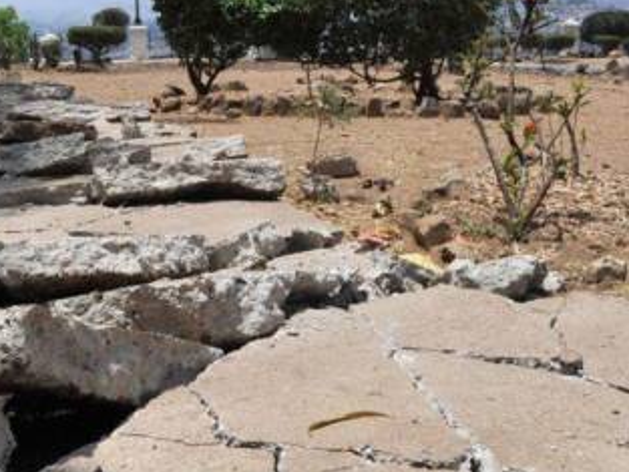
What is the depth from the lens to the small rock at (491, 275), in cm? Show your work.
Edges: (447, 269), (546, 280)
Physical size across the line of sight ≈ 28.2 cm
Size in pixels = √((546 - 447)² + (280 - 269)²) = 100 px
Focal length ≈ 1000 px
Distance = focal length · physical size / size in pixels = 1000 · 28.2 / 100 = 282.0 cm
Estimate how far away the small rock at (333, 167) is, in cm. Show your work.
Edges: (308, 169), (358, 165)
Physical size across the line of sight ≈ 25.4 cm
Size in pixels = √((358 - 308)² + (169 - 165)²) = 50 px
Distance = focal length · physical size / size in pixels = 1000 · 25.4 / 50 = 508.0 cm
